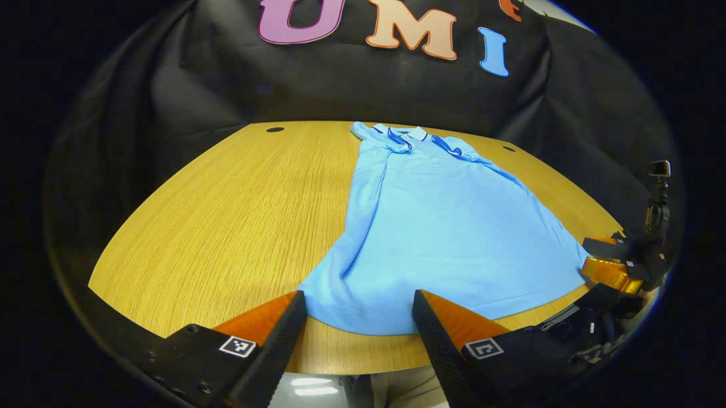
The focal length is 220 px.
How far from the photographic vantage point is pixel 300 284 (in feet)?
0.509

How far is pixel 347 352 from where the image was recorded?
11.0 cm

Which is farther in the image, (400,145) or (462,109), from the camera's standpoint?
(462,109)

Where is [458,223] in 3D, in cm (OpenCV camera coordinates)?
(11.4, 2.6, 23.8)

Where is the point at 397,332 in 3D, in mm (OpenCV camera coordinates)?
(24, 103, 125)

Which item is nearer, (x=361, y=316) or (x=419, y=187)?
(x=361, y=316)

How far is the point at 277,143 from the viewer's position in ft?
1.494

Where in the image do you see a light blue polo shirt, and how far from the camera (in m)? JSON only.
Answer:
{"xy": [433, 225], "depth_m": 0.232}

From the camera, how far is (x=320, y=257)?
18.5cm

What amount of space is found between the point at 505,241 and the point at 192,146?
100.6 centimetres

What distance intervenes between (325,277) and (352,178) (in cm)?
19.8

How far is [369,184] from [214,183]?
24.7 cm

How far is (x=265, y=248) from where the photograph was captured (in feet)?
0.608

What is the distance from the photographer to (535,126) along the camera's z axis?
2.397 feet

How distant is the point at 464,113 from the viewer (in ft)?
2.312

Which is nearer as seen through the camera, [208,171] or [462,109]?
[208,171]

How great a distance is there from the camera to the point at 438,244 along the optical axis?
20.6 cm

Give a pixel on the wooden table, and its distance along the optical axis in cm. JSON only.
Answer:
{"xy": [228, 212], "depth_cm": 22.6}

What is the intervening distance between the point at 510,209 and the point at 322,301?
0.299 meters
